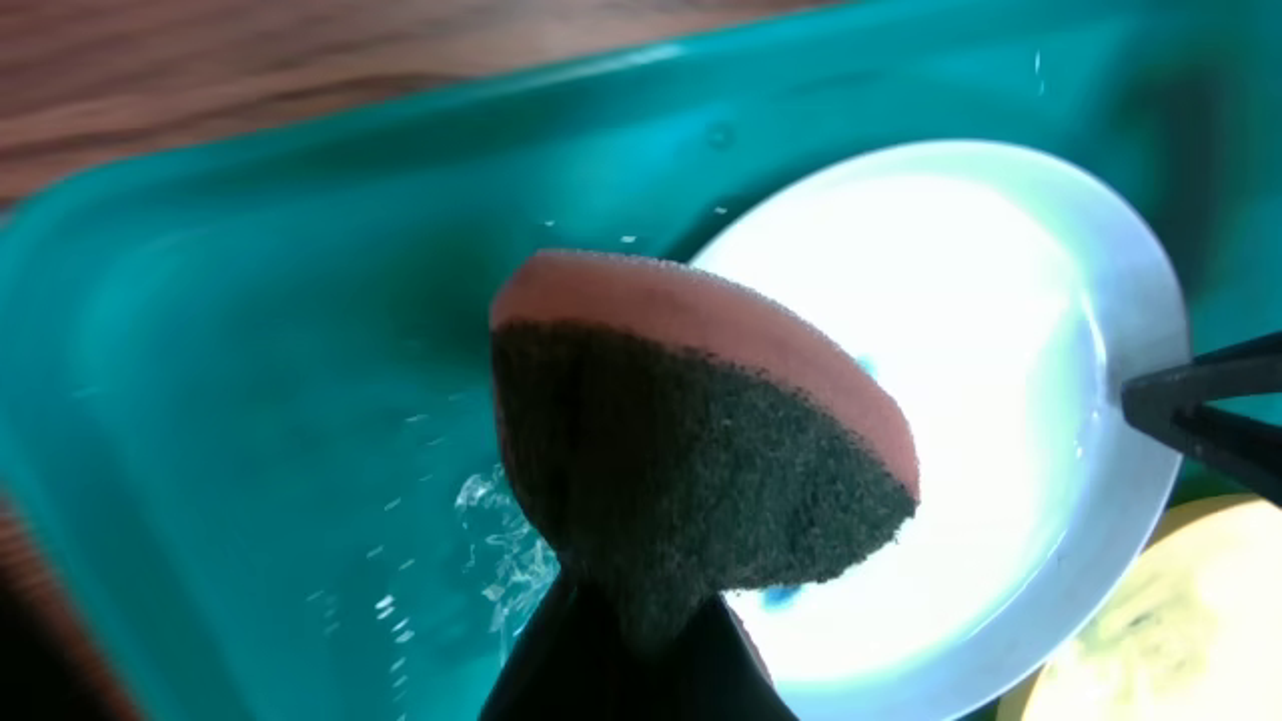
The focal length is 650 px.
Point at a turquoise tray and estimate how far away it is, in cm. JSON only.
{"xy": [251, 277], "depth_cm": 14.9}
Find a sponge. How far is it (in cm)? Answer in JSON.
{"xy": [710, 457], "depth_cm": 6.9}
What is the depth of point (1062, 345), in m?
0.199
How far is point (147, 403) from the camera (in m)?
0.152
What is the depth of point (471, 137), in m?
0.149
